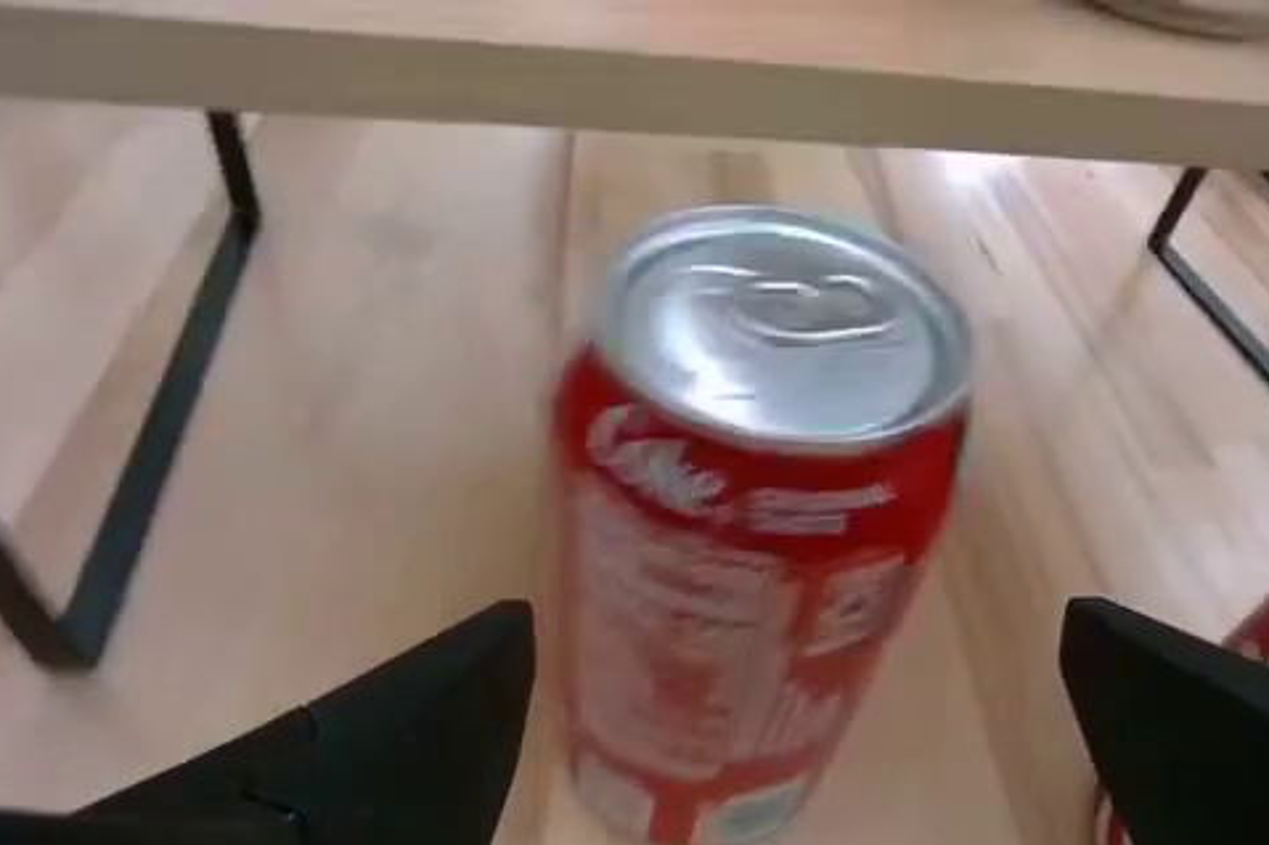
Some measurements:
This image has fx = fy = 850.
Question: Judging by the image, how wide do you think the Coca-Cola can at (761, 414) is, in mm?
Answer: 57 millimeters

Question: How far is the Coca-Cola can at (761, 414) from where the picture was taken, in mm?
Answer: 108 millimeters

